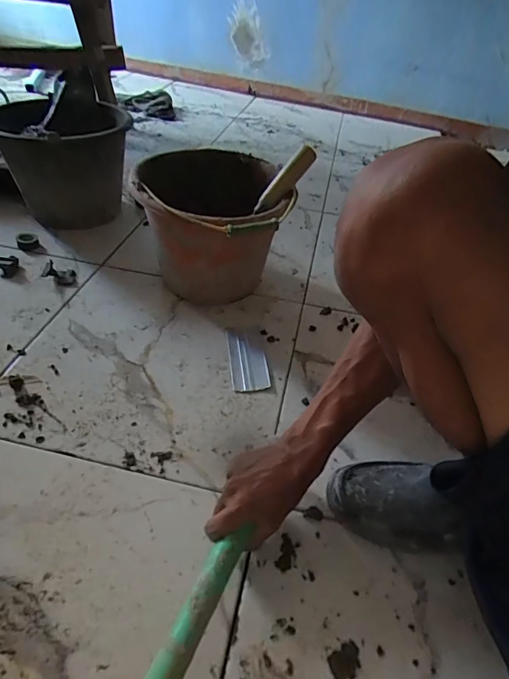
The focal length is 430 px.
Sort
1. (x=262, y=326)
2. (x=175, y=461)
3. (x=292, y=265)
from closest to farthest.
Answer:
(x=175, y=461) < (x=262, y=326) < (x=292, y=265)

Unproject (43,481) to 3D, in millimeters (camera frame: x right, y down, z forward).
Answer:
(-242, 163, 492)

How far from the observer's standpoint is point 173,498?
0.494m

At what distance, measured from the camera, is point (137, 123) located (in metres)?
1.406

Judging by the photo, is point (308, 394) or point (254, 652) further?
point (308, 394)

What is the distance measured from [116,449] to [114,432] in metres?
0.027

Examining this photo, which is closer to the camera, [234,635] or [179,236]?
[234,635]

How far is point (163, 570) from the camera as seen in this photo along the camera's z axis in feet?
1.432

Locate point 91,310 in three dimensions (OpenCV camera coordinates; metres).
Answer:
(-0.274, -0.049, 0.721)

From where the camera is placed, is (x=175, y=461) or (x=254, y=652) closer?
(x=254, y=652)

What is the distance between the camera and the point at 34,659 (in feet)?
1.227

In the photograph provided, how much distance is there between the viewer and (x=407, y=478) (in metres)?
0.483

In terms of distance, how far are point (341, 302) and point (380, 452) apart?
32.3cm

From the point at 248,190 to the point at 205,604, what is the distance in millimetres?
679

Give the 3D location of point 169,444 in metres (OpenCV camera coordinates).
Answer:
(-0.108, 0.134, 0.548)

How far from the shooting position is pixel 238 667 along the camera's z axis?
15.14 inches

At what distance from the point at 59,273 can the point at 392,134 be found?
1.388 meters

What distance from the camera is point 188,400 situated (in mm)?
603

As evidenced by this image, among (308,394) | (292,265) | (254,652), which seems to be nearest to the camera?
(254,652)

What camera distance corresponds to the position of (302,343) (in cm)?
71.2

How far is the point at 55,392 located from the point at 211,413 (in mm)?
217

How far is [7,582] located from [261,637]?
0.250 meters

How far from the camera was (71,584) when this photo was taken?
41.9cm
